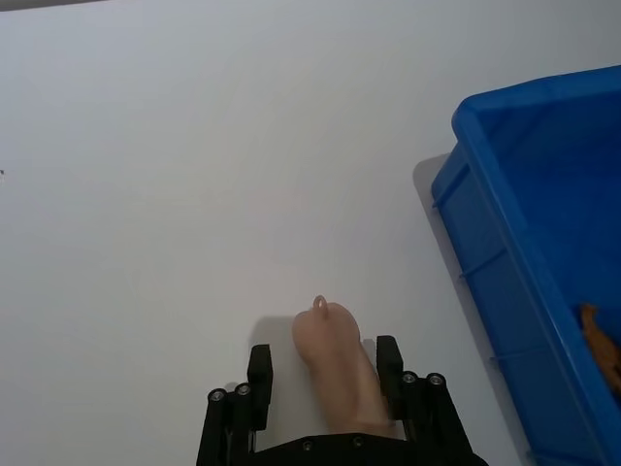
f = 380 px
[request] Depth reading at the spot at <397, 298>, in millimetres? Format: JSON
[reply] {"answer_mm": 214}
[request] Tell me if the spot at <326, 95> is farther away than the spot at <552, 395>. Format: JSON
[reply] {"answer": true}
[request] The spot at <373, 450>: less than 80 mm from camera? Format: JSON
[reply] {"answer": false}
